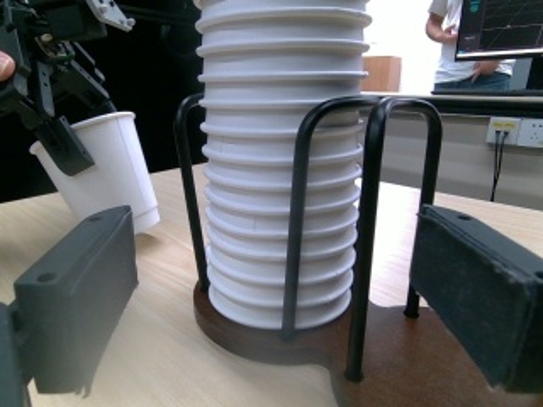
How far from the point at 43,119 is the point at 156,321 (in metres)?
0.155

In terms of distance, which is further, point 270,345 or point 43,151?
point 43,151

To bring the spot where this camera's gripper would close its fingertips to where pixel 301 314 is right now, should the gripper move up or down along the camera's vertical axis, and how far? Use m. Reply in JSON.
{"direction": "down", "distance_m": 0.051}

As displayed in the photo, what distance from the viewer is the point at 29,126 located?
23.6 centimetres

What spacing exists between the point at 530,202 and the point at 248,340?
4.642ft

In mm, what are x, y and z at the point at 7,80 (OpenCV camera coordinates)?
(-167, -78, 219)

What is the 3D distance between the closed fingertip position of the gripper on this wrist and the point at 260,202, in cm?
6.2

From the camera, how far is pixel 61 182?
10.72 inches

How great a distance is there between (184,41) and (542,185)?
4.507 feet

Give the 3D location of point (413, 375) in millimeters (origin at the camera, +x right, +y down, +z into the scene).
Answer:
(63, 77, 170)

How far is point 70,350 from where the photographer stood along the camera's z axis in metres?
0.066

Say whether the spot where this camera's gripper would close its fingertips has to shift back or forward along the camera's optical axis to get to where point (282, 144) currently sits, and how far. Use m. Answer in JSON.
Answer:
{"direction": "forward", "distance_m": 0.052}

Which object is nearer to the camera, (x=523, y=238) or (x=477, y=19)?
(x=523, y=238)

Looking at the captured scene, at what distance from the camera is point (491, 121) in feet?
4.243

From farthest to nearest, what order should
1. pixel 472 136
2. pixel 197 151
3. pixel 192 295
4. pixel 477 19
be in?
pixel 477 19, pixel 472 136, pixel 197 151, pixel 192 295

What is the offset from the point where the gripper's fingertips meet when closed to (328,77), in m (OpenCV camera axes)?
(0.024, -0.061, 0.048)

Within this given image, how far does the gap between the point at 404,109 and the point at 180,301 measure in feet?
0.570

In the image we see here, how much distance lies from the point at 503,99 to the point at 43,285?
1.444 metres

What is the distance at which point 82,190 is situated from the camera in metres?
0.273

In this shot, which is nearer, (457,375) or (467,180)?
(457,375)

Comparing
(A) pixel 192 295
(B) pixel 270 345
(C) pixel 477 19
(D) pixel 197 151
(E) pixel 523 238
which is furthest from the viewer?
(C) pixel 477 19

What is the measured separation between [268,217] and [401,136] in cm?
145.0

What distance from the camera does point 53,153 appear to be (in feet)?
0.825

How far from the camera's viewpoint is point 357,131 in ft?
0.594

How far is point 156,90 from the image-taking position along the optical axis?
4.553ft

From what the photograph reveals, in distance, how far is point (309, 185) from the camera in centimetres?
17.1

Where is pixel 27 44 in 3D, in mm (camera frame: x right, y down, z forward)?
(-169, -110, 241)
